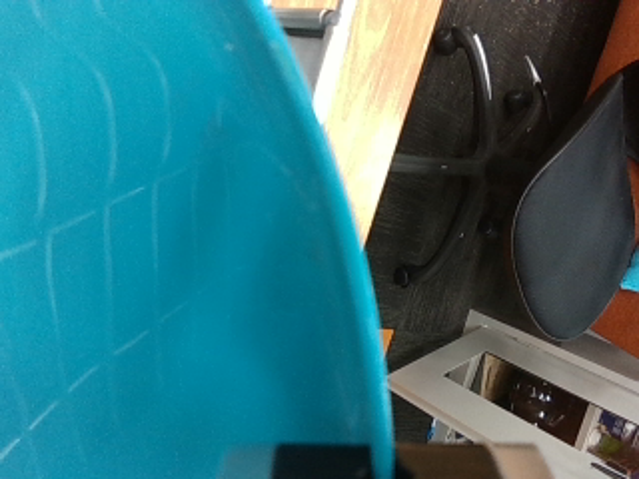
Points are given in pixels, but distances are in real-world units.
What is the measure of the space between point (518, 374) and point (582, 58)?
3.211 feet

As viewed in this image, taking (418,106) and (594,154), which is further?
(418,106)

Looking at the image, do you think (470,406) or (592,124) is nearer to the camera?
(592,124)

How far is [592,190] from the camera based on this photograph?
3.996ft

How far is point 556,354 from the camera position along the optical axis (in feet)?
5.75

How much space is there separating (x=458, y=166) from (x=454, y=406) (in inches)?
22.73

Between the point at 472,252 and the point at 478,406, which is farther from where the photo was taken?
the point at 472,252

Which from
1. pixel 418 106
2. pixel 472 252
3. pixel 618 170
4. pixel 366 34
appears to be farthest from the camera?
pixel 472 252

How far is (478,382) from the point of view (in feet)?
6.09

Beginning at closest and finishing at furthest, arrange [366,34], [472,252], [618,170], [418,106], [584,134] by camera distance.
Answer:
[366,34] < [584,134] < [618,170] < [418,106] < [472,252]

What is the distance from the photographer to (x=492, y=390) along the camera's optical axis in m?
1.88

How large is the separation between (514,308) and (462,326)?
0.810ft

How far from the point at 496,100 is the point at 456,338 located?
70.7 cm

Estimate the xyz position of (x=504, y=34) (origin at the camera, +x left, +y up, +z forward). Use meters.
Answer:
(-0.454, 0.530, 1.600)

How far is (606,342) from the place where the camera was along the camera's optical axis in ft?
6.17

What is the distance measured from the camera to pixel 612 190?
1.29 metres

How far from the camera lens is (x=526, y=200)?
1071 millimetres

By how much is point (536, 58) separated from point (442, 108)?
1.349ft

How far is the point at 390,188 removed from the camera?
1.46 m

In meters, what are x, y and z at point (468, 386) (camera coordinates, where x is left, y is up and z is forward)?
(-0.420, -0.449, 1.862)

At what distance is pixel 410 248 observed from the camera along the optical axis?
1.58m

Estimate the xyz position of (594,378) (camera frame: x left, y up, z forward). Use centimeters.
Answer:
(-72.3, -38.3, 168.4)

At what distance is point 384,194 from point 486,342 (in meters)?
0.63
